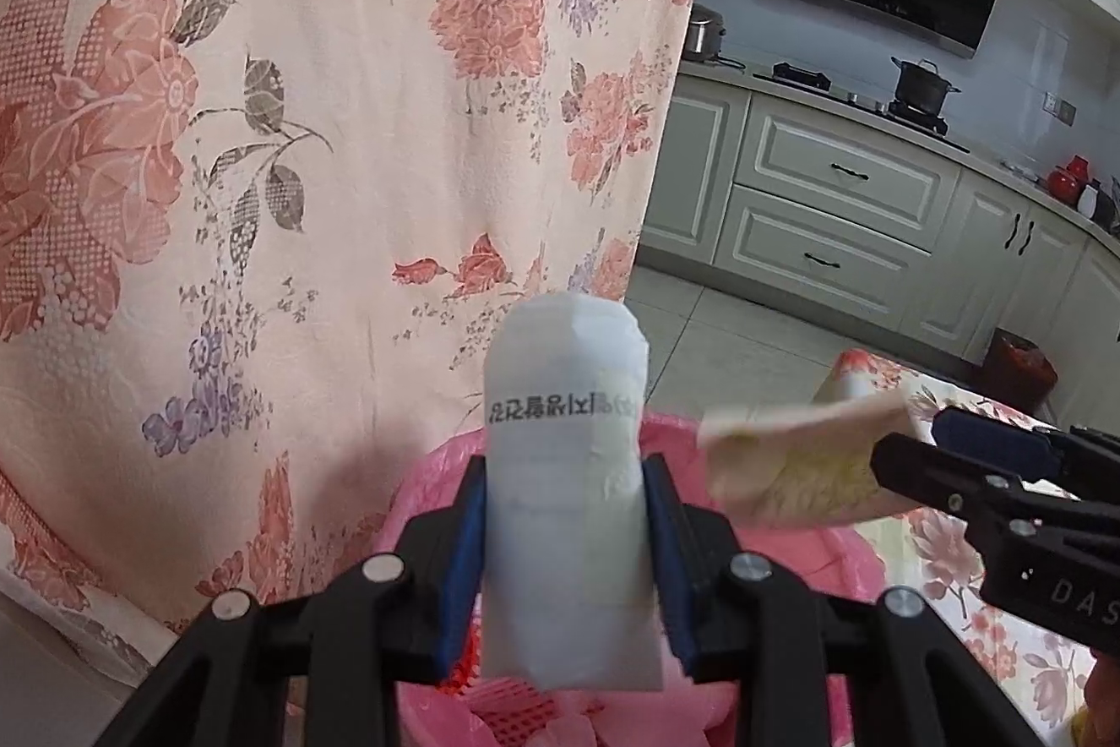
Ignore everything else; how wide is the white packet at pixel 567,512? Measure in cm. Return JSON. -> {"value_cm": 3.4}
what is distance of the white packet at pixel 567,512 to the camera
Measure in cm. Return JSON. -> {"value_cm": 10.3}
